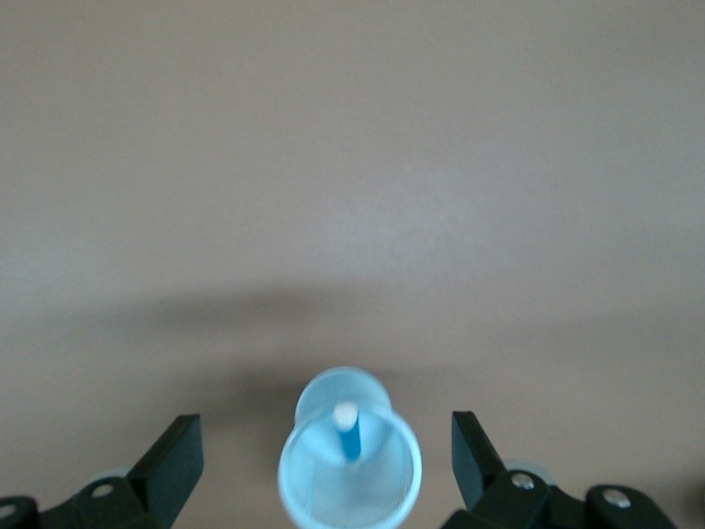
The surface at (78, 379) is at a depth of 357mm.
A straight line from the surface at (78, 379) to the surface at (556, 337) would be 412mm long.
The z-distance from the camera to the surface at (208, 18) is 356mm.
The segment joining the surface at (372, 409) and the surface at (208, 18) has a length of 340mm.
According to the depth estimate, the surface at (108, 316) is 357mm from the camera.
